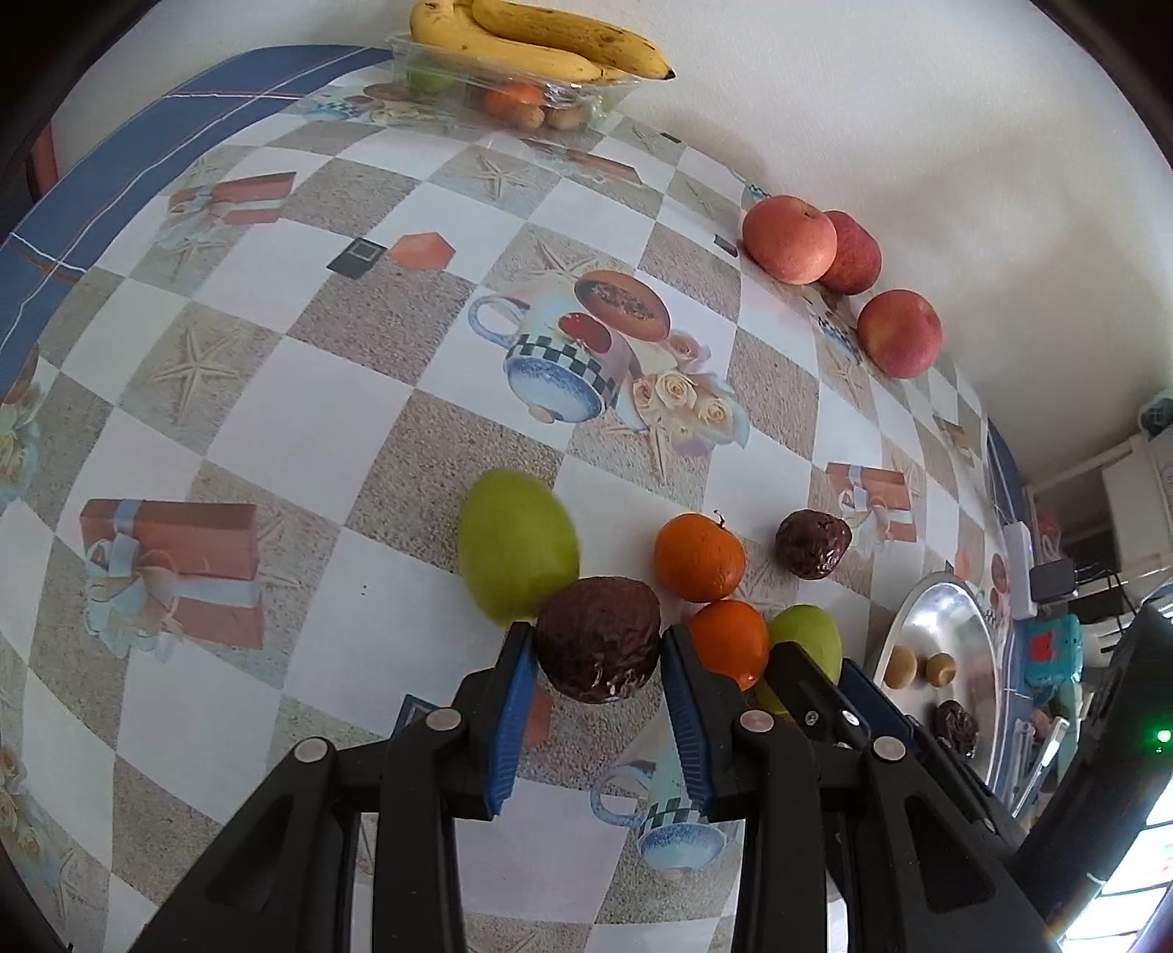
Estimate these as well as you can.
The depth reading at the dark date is 10.6 cm.
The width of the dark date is 3.3 cm.
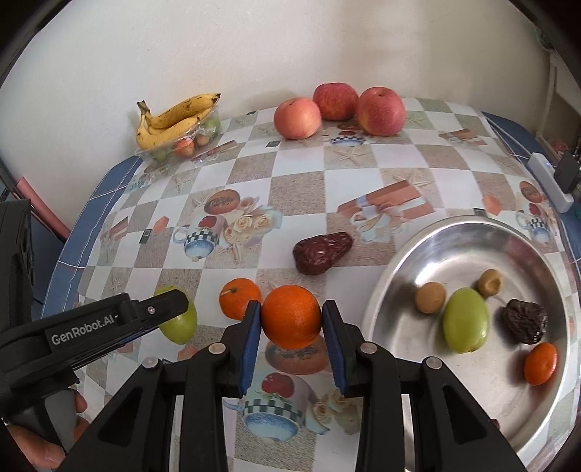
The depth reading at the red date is 17.9 cm.
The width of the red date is 2.9 cm.
